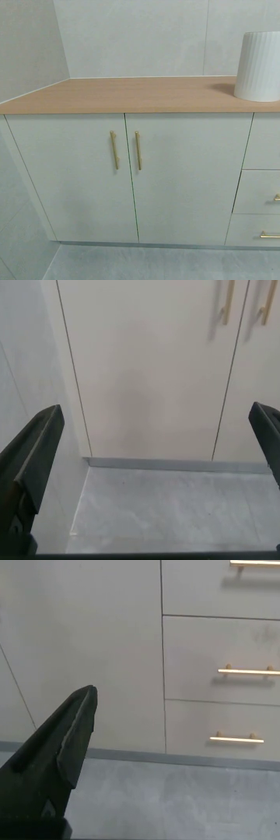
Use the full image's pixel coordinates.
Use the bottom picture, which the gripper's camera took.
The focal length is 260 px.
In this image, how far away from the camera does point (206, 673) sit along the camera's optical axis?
2.088 feet

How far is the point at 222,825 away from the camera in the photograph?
756mm

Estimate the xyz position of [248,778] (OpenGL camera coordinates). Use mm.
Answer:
(372, -270, -860)

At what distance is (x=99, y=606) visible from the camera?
594mm

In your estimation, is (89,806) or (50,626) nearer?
(50,626)

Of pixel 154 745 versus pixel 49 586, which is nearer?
pixel 49 586

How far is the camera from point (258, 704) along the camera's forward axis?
0.659 metres

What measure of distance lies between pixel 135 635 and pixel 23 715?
45.4 cm

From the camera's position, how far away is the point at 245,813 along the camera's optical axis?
0.774 metres

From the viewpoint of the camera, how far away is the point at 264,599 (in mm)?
509

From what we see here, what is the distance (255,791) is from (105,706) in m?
0.556

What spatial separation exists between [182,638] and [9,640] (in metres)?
0.422

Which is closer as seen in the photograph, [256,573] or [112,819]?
[256,573]

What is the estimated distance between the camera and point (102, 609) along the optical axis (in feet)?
1.961

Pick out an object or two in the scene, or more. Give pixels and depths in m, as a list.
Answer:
- drawers [261,661]: 0.587 m

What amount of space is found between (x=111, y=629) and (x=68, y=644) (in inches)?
4.76

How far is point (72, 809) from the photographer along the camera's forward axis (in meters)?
0.856

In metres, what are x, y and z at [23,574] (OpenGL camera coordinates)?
(-0.238, 0.261, -0.585)
